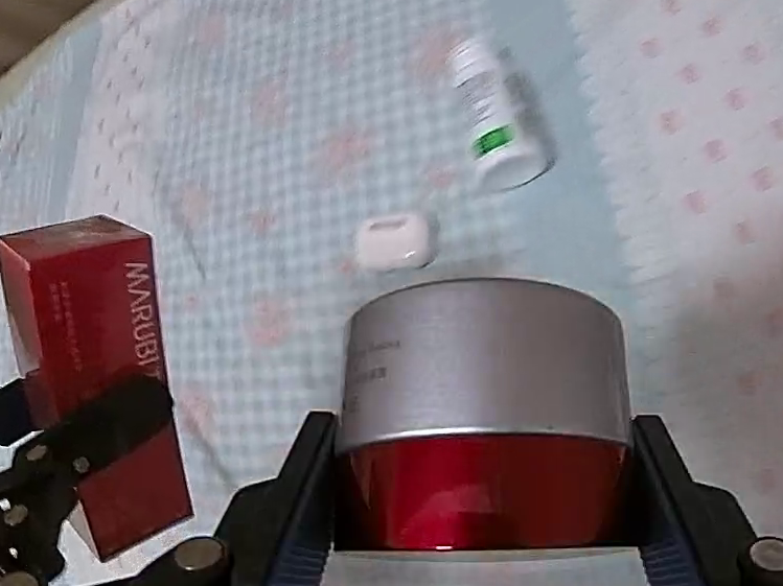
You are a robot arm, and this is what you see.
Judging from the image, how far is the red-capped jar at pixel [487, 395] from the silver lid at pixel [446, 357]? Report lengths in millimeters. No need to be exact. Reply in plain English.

They're about 9 mm apart.

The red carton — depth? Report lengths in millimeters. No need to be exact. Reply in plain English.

It's about 141 mm away.

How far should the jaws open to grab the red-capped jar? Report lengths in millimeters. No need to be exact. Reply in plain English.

That'd be about 47 mm.

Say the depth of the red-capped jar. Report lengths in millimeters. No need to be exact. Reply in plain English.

It's about 93 mm away.

